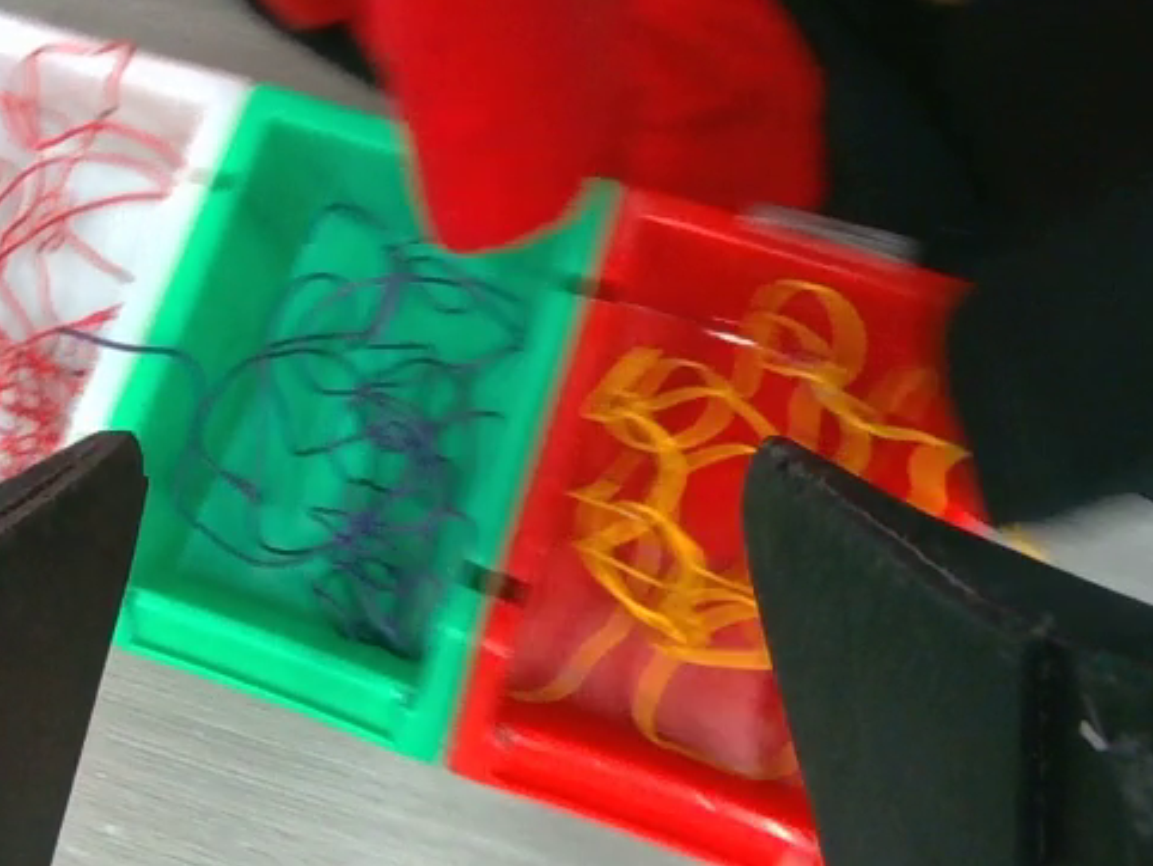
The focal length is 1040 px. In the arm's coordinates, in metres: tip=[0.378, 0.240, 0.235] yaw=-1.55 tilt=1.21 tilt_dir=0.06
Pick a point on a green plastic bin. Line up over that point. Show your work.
Green plastic bin: at (223, 618)
Where the gripper would land: (483, 566)
Offset right in the image ≈ -0.082 m
Offset up in the image ≈ -0.011 m
Image right, in the arm's axes = (cos(yaw), sin(yaw)) = (cos(-1.55), sin(-1.55)) = (0.021, -1.000)
Image up, in the arm's axes = (-sin(yaw), cos(yaw)) = (1.000, 0.021)
Move = offset right * image right + offset up * image up = -0.082 * (0.021, -1.000) + (-0.011) * (1.000, 0.021) = (-0.013, 0.082) m
Target = tip + move = (0.378, 0.240) + (-0.013, 0.082) = (0.365, 0.322) m
Distance to move = sqrt((-0.013)^2 + 0.082^2) = 0.083 m
Lined up already (within 0.02 m)? 0.083 >= 0.02, so no
